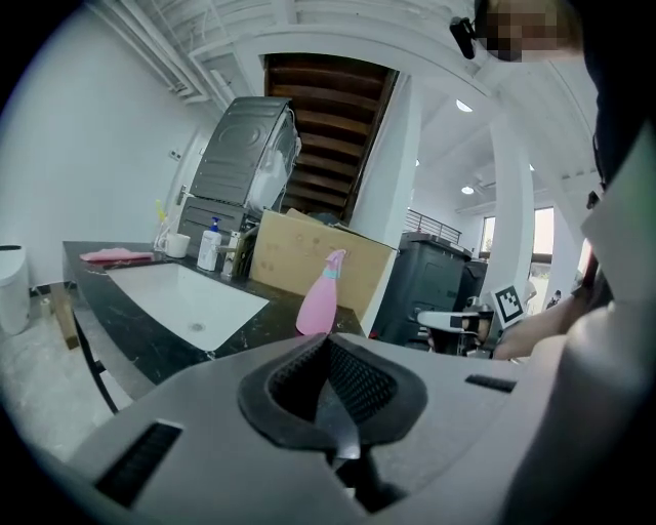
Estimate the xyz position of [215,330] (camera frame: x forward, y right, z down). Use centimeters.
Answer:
(23.4, -20.6, 12.8)

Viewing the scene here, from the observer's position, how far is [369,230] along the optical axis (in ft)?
3.74

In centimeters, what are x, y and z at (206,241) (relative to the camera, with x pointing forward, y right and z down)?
(49.1, -45.4, -7.5)

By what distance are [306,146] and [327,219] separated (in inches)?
44.02

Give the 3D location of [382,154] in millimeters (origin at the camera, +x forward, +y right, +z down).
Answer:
(1278, 530, -1038)

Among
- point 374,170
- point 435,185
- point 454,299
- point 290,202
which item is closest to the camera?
point 454,299

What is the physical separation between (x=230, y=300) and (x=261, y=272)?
0.23 metres

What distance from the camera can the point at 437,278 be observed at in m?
0.90

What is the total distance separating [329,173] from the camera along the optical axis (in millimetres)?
2130

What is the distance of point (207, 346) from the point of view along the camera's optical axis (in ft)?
0.62

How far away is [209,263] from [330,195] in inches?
90.28

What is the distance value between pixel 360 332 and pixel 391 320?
0.67 metres

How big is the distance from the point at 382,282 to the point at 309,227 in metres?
0.50

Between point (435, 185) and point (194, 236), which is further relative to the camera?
point (435, 185)

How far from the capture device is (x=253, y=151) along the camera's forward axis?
0.79 meters

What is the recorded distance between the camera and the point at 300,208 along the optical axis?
264.3cm

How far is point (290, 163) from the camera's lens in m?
1.21

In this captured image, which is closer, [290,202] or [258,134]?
[258,134]

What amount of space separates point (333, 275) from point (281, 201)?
3.540 ft

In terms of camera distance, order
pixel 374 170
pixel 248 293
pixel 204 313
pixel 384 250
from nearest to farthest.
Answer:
pixel 204 313
pixel 248 293
pixel 384 250
pixel 374 170

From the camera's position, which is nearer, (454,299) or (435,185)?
(454,299)

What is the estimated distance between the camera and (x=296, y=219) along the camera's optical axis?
0.55 metres

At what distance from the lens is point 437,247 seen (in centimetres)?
89.3
